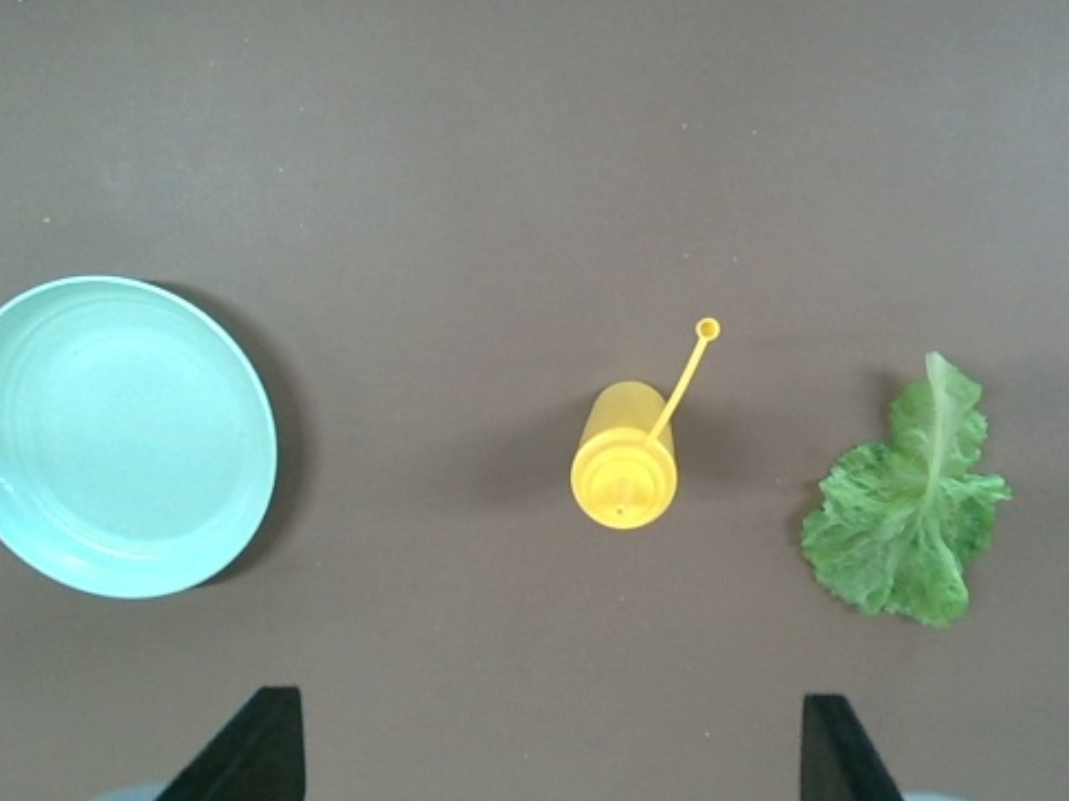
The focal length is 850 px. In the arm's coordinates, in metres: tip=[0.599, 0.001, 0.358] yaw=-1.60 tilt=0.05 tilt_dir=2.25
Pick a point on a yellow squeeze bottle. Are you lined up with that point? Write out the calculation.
Yellow squeeze bottle: at (622, 470)
Spot straight below the gripper: (604, 468)
Offset right in the picture ≈ 0.008 m
Offset up in the picture ≈ -0.001 m
Picture right, in the arm's axes = (cos(yaw), sin(yaw)) = (cos(-1.60), sin(-1.60)) = (-0.029, -1.000)
Picture up, in the arm's axes = (-sin(yaw), cos(yaw)) = (1.000, -0.029)
Move = offset right × picture right + offset up × picture up = 0.008 × (-0.029, -1.000) + (-0.001) × (1.000, -0.029) = (-0.001, -0.008) m
Target = tip + move = (0.599, 0.001) + (-0.001, -0.008) = (0.598, -0.007) m
Length of the move = √((-0.001)² + (-0.008)²) = 0.008 m
Lined up (within 0.02 m)? 0.008 < 0.02, so yes
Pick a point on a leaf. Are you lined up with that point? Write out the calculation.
Leaf: at (896, 532)
Spot straight below the gripper: (604, 468)
Offset right in the picture ≈ 0.169 m
Offset up in the picture ≈ -0.071 m
Picture right, in the arm's axes = (cos(yaw), sin(yaw)) = (cos(-1.60), sin(-1.60)) = (-0.029, -1.000)
Picture up, in the arm's axes = (-sin(yaw), cos(yaw)) = (1.000, -0.029)
Move = offset right × picture right + offset up × picture up = 0.169 × (-0.029, -1.000) + (-0.071) × (1.000, -0.029) = (-0.076, -0.167) m
Target = tip + move = (0.599, 0.001) + (-0.076, -0.167) = (0.523, -0.166) m
Length of the move = √((-0.076)² + (-0.167)²) = 0.183 m
Lined up (within 0.02 m)? 0.183 ≥ 0.02, so no
